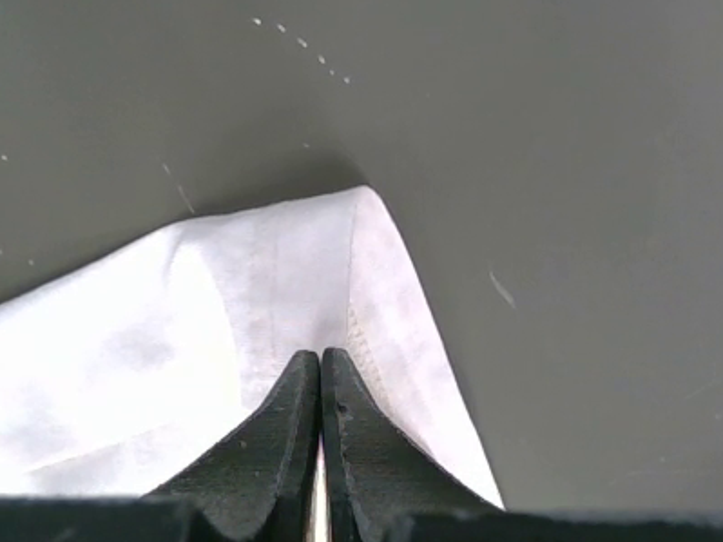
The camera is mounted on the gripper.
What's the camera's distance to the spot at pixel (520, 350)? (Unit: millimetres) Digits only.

188

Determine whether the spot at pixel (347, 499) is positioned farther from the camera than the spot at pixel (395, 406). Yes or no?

no

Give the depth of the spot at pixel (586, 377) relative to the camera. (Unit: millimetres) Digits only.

189

